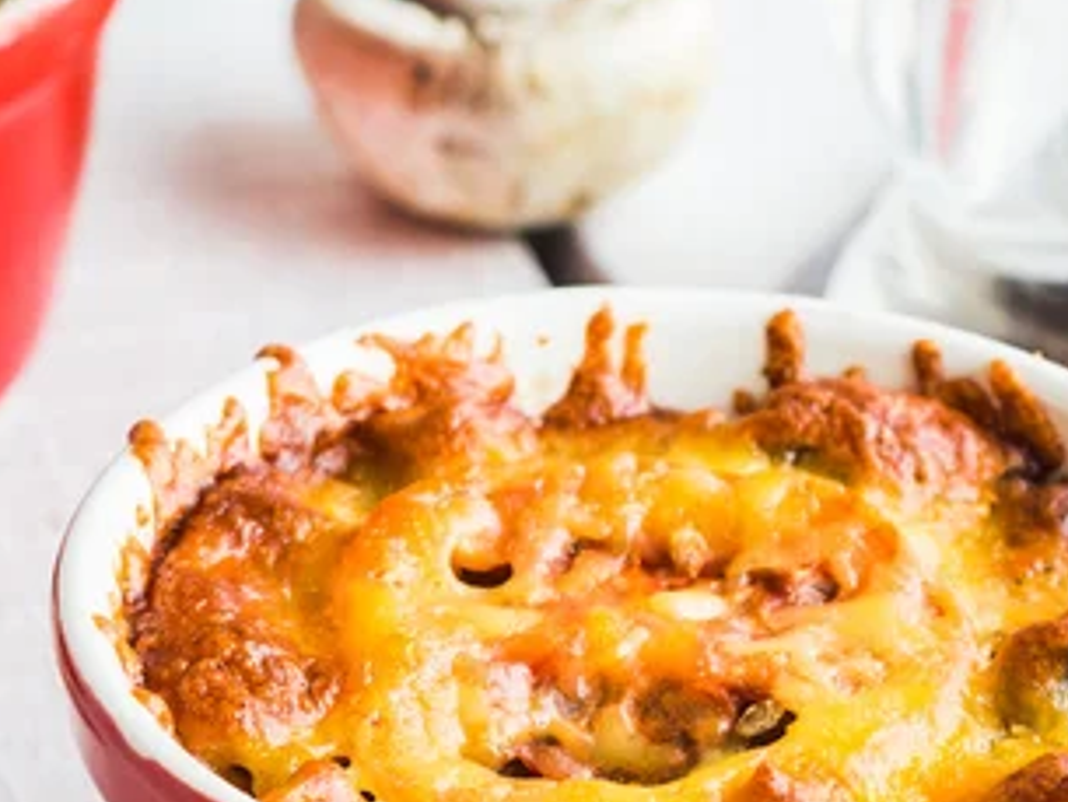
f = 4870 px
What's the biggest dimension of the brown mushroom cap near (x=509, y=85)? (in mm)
43 millimetres
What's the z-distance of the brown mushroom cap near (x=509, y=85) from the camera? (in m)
0.529 metres
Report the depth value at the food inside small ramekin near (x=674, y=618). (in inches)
15.5 inches
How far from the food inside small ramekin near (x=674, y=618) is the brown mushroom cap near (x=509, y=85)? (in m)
0.150 metres
